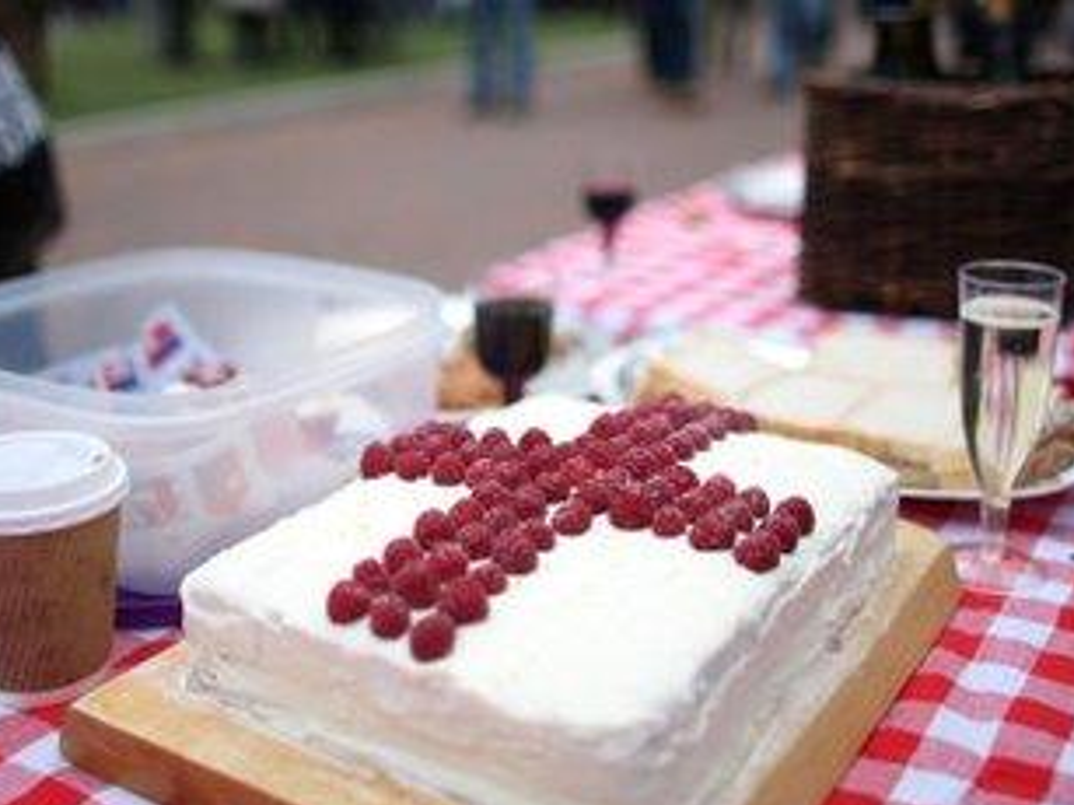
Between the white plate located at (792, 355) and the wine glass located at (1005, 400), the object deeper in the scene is the white plate.
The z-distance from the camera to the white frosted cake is 887 millimetres.
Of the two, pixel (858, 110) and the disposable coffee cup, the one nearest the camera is the disposable coffee cup.
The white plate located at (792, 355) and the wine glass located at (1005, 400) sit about 309 millimetres from each other.
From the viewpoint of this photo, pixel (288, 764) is 885 millimetres away.
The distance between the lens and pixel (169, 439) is 1022 millimetres.
